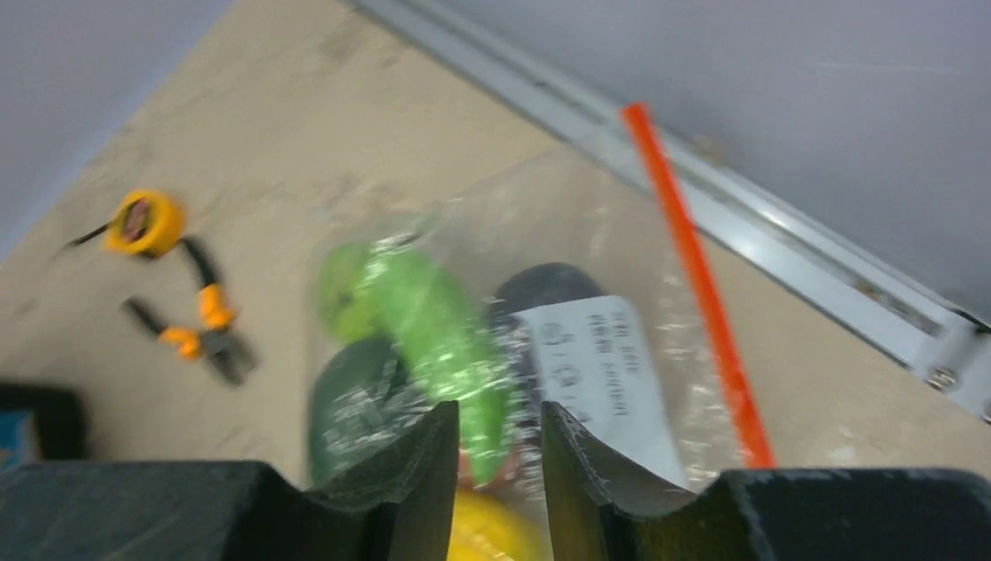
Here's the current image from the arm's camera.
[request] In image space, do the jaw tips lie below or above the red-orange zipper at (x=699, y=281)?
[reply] below
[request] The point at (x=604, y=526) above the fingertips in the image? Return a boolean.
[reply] false
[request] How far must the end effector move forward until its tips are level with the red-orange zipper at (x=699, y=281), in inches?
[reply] 5.8 inches
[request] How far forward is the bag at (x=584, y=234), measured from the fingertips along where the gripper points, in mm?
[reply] 189 millimetres
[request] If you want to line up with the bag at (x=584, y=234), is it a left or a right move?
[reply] right
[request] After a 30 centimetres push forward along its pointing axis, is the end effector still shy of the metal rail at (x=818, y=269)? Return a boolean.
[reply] false
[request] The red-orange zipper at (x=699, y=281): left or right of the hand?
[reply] right
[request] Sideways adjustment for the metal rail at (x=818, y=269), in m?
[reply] right 0.193 metres
